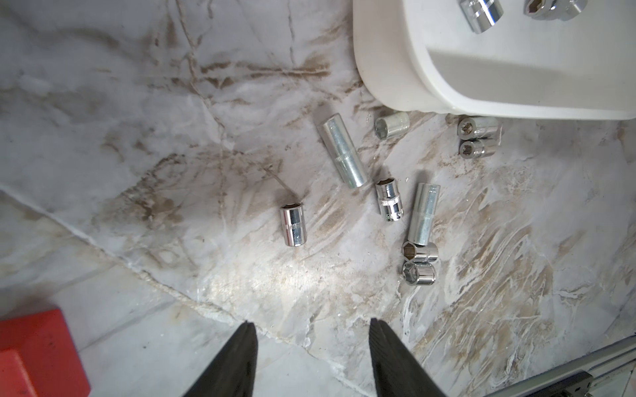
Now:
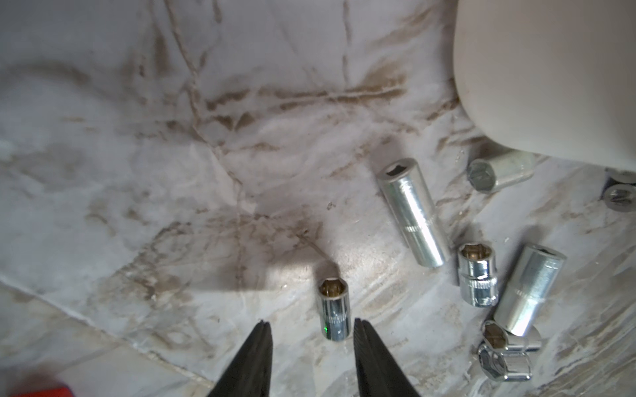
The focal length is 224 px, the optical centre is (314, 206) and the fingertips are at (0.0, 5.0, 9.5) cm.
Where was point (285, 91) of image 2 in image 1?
[254, 65]
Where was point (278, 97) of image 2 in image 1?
[249, 69]
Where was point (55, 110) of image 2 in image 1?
[89, 62]
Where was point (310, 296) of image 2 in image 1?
[275, 220]
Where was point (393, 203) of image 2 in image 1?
[327, 142]
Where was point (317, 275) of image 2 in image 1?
[280, 201]
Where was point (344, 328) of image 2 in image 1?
[302, 235]
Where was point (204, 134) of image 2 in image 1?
[198, 89]
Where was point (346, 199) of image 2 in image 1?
[298, 143]
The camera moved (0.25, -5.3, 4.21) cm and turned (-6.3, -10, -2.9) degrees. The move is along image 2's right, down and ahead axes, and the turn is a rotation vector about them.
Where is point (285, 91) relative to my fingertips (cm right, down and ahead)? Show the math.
In image 1: (254, 65)
Lens distortion: small, but non-square pixels can throw off triangulation
Depth by eye ≈ 8.6 cm
Right of the camera ≈ -1.1 cm
Down from the camera ≈ -4.1 cm
Offset = (right, down, depth) - fingertips = (-1.1, -4.1, 8.6) - (0.0, 5.0, 9.5) = (-1.1, -9.1, -0.9) cm
Would closing now pinch that exact spot? no
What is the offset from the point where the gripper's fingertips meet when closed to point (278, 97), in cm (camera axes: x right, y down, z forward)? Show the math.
In image 1: (249, 69)
Lens distortion: small, but non-square pixels can throw off triangulation
Depth by eye ≈ 8.6 cm
Right of the camera ≈ -1.4 cm
Down from the camera ≈ -3.9 cm
Offset = (right, down, depth) - fingertips = (-1.4, -3.9, 8.6) - (0.0, 5.0, 9.5) = (-1.4, -8.9, -0.9) cm
Would closing now pinch that exact spot? no
